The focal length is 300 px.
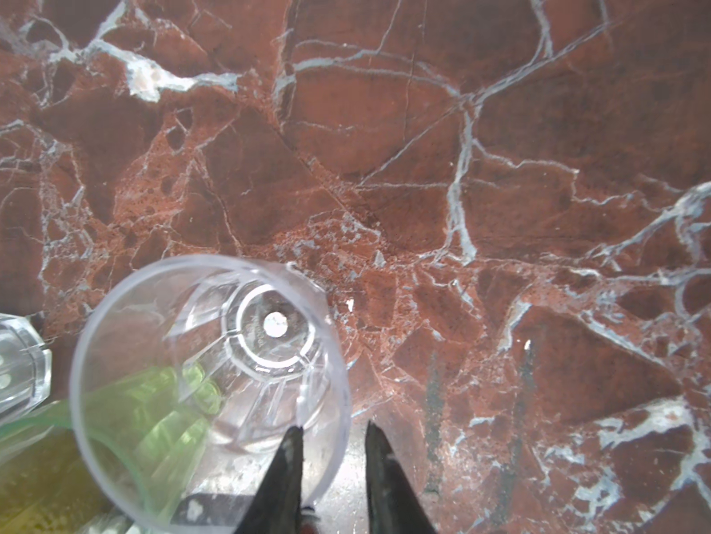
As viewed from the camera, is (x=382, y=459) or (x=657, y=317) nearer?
(x=382, y=459)

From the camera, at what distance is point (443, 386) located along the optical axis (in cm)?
18.0

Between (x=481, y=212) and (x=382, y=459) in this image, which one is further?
(x=481, y=212)

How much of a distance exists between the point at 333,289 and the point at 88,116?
17.0cm

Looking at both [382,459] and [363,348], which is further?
[363,348]

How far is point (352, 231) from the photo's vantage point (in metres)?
0.172

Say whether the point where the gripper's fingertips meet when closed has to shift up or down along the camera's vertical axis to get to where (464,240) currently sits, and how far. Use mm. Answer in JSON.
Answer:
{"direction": "up", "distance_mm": 65}

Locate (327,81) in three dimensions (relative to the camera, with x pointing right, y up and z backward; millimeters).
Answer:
(-16, 95, -165)

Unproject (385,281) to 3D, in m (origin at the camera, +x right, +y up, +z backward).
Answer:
(0.016, -0.008, -0.174)

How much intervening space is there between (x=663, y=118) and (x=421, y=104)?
12.6 centimetres

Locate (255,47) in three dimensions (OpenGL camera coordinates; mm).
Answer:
(-56, 113, -163)

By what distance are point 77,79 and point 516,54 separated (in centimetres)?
24.5

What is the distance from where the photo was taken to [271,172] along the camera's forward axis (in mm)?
168

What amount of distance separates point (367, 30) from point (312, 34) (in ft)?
0.097

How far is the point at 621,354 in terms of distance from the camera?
181 millimetres

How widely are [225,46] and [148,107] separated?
0.055m

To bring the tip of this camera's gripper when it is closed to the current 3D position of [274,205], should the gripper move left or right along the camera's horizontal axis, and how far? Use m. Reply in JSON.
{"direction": "left", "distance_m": 0.040}

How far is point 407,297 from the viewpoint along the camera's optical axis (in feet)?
0.576

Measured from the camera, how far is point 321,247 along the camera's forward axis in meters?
0.172

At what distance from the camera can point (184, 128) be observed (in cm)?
16.4

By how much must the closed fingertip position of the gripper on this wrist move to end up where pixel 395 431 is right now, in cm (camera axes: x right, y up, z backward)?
(3.0, -4.0, -8.6)

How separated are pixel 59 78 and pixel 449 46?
0.221 meters

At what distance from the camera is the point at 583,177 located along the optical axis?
17.4cm

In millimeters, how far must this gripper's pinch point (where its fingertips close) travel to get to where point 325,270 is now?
93

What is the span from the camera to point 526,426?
18.3 cm
